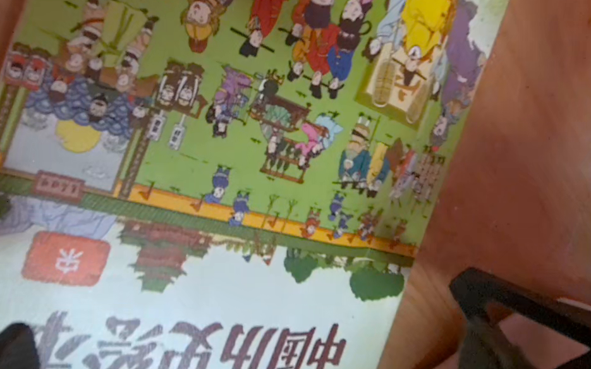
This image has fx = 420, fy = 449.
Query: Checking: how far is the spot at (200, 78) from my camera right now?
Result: 125 millimetres, roughly.
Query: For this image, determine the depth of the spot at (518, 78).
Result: Somewhere near 252 millimetres.
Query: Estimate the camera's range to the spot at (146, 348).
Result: About 147 millimetres.
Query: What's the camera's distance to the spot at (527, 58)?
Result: It's roughly 253 millimetres from the lens.
